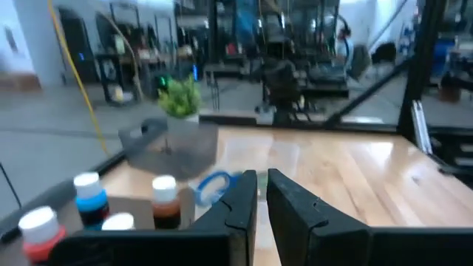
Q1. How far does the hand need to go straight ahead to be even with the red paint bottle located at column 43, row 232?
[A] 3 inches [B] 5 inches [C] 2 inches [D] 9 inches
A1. [A] 3 inches

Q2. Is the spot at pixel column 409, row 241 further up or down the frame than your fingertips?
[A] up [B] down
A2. [B] down

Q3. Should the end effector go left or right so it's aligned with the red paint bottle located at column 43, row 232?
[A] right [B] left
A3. [B] left

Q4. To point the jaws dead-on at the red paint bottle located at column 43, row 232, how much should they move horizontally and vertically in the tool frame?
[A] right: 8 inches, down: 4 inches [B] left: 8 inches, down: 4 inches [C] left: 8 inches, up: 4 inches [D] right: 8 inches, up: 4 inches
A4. [B] left: 8 inches, down: 4 inches

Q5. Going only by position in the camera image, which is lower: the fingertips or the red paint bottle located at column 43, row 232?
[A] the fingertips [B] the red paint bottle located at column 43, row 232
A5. [B] the red paint bottle located at column 43, row 232

